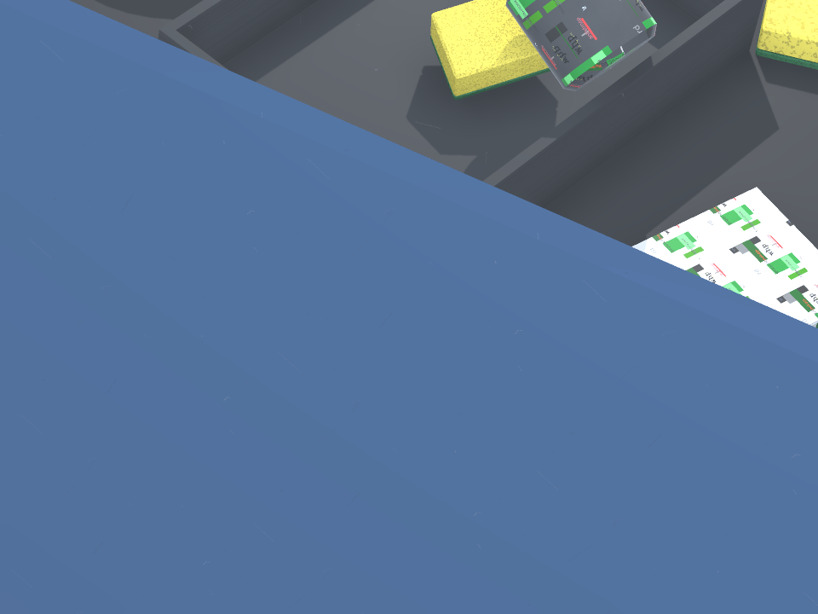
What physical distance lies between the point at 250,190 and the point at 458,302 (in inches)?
4.70

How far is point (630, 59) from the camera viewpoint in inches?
98.84

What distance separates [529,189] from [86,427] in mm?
575

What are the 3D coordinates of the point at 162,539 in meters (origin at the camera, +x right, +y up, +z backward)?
(-0.141, -0.133, -1.916)

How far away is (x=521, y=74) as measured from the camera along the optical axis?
2.457m

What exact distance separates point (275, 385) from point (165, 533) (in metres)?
0.177

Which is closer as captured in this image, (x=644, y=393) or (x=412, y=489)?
(x=644, y=393)

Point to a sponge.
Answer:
[482, 48]

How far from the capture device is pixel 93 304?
70.72 inches

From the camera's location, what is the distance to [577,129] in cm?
236.5

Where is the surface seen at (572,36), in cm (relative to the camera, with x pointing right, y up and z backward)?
(11.5, 19.1, -236.2)

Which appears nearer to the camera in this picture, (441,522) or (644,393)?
(644,393)

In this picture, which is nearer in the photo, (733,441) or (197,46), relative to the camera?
(733,441)

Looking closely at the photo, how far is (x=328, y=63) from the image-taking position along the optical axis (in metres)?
2.469

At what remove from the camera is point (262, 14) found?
2.457m

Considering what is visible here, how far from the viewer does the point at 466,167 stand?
2417 mm

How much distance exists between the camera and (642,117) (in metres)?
2.447

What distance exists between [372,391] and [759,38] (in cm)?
86.8
